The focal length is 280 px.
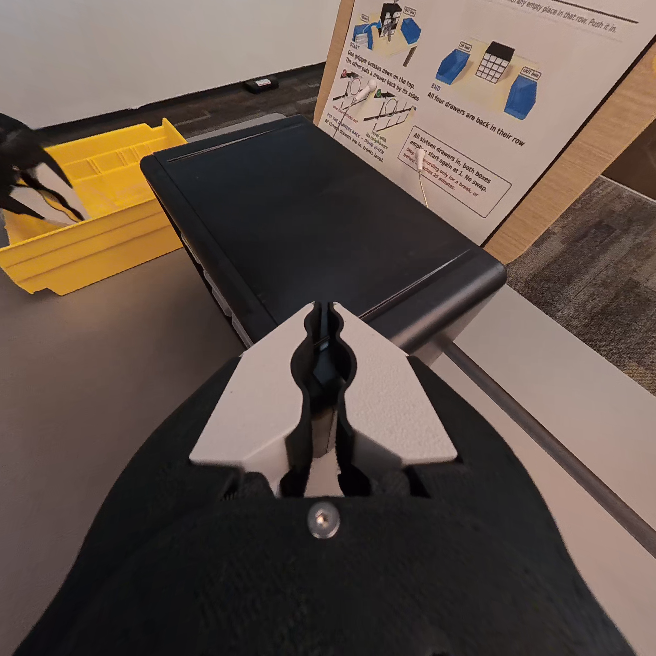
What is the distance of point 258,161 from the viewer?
0.757ft

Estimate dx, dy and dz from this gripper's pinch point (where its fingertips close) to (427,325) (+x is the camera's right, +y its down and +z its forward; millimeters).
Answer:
(59, 12, 6)

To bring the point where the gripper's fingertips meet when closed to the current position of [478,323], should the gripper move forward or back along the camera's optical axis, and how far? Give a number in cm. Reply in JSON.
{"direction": "forward", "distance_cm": 25.9}

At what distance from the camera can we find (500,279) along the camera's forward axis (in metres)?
0.180

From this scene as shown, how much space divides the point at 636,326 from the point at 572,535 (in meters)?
1.554

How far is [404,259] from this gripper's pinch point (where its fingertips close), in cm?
6.6

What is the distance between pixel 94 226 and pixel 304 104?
269.5cm

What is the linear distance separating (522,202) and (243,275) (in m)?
0.254

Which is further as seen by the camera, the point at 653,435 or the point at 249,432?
the point at 653,435

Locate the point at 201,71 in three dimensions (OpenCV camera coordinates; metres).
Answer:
(-1.030, -2.089, 2.245)

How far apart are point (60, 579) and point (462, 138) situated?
56.1 centimetres

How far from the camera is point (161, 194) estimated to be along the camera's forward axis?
0.208 meters

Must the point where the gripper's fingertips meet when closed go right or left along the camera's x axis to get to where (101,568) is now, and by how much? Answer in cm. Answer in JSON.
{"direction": "left", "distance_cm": 3.7}

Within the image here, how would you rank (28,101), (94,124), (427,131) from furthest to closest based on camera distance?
(94,124), (28,101), (427,131)

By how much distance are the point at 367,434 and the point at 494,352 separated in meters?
0.391

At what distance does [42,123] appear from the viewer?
1931mm

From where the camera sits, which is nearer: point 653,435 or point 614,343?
point 653,435

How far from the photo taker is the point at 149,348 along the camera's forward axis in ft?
1.231

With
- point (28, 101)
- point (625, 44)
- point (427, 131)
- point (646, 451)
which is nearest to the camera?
point (625, 44)

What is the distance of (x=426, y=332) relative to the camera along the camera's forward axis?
159 millimetres

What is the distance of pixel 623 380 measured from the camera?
37.2 centimetres

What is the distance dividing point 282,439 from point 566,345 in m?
0.486

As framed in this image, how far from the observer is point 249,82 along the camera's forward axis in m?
2.445

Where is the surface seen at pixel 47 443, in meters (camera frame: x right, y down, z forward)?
(-0.317, 0.131, 0.311)

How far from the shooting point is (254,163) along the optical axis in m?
0.229

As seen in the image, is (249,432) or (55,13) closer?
(249,432)

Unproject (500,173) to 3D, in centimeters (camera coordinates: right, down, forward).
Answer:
(15.7, -14.1, 25.1)
